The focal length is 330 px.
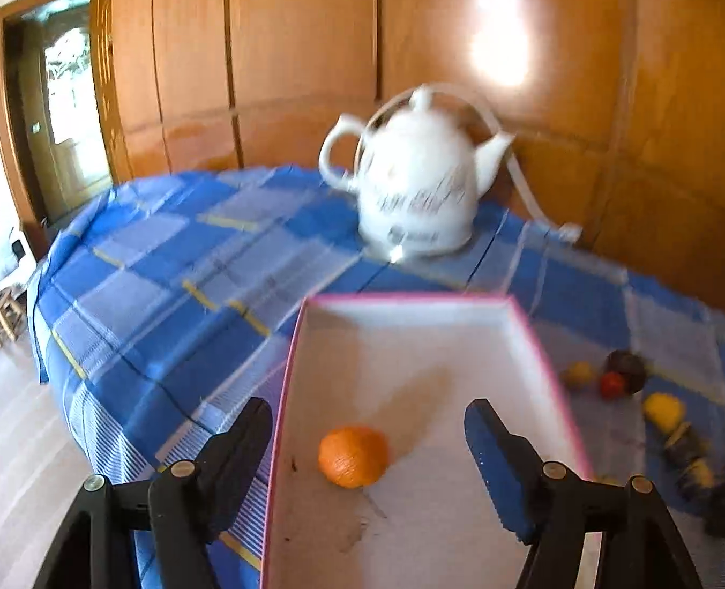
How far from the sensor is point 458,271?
36.9 centimetres

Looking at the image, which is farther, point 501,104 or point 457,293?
point 501,104

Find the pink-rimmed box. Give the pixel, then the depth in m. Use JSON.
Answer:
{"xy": [424, 327], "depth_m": 0.292}

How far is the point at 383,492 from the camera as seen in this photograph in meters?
0.176

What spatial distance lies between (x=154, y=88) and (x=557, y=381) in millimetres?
1204

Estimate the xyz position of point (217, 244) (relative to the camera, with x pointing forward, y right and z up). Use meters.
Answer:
(0.439, -0.208, 0.074)

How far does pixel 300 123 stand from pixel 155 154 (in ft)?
2.210

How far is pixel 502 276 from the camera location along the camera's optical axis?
0.361 m

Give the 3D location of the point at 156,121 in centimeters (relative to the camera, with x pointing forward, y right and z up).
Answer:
(81.0, -66.7, 57.3)

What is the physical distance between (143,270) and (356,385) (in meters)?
0.364

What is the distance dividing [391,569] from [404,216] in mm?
329

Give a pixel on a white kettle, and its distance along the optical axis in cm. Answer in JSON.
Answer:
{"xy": [416, 182], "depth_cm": 33.6}

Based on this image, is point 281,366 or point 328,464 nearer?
point 328,464

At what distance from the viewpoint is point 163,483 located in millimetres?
59

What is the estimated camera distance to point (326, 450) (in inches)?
6.55

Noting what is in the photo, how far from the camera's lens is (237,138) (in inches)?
27.65

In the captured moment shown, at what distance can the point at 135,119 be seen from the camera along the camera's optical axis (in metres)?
0.859

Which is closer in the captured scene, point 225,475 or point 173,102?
point 225,475

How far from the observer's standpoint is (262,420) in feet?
0.314
